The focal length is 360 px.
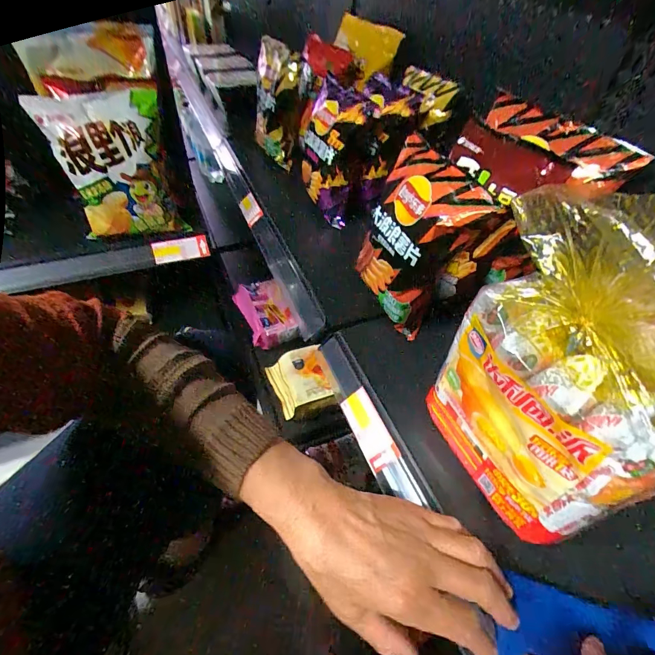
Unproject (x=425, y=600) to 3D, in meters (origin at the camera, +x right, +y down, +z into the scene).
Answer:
(0.064, 0.179, 0.236)

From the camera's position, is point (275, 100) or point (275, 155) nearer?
point (275, 100)

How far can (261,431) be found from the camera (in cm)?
29.1

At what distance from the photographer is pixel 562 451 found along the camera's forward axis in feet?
0.84

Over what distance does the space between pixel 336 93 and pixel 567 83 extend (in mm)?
405

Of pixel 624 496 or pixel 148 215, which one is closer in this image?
pixel 624 496

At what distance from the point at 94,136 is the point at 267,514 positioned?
560 millimetres

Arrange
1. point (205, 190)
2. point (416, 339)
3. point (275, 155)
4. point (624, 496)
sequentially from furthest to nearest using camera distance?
point (205, 190) > point (275, 155) > point (416, 339) > point (624, 496)

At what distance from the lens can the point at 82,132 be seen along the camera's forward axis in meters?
0.51

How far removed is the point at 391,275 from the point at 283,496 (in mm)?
310

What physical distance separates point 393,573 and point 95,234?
0.66 meters

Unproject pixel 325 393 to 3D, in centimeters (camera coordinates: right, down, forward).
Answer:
(-0.3, 13.7, 74.3)

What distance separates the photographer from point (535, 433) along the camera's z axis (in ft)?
0.89

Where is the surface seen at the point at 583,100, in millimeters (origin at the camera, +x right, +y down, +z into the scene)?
(299, -266, 421)

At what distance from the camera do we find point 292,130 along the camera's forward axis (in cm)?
78.7

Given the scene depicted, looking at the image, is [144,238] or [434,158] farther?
[144,238]

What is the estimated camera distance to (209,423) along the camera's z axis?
0.926 feet

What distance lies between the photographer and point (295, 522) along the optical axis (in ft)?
0.85

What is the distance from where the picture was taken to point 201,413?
0.936 feet

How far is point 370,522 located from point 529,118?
537mm

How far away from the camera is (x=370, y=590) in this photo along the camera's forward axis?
0.24 metres

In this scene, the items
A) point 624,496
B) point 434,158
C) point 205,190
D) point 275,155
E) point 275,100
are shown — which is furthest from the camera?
point 205,190

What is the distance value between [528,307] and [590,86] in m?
0.32
